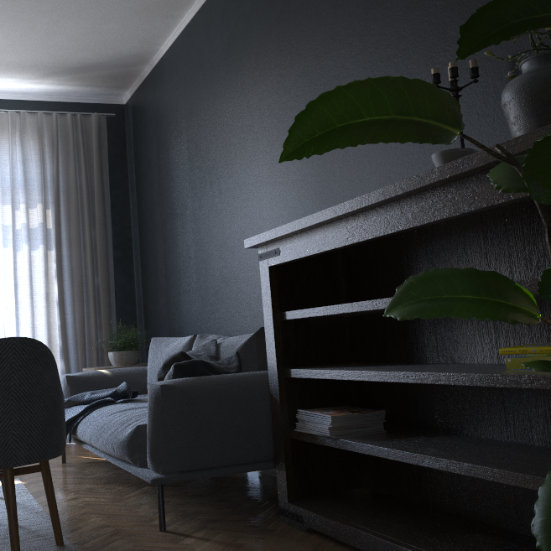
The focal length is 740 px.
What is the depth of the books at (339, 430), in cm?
285.3
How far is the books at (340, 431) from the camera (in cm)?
285.1
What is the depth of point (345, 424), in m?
2.852
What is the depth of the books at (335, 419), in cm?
285.1
